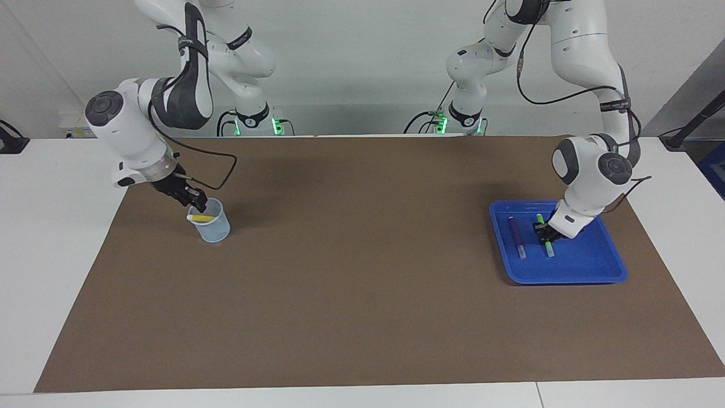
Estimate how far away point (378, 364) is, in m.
0.811
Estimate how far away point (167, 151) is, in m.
0.720
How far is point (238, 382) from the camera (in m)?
0.782
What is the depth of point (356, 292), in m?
0.913
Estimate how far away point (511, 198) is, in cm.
108.3
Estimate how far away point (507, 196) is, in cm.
110.1
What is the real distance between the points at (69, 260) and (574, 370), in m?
1.317
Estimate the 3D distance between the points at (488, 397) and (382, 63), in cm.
147.0
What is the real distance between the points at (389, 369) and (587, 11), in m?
0.891
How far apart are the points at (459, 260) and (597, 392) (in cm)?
41.8
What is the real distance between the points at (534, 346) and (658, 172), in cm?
82.2
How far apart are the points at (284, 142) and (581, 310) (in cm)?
102.3
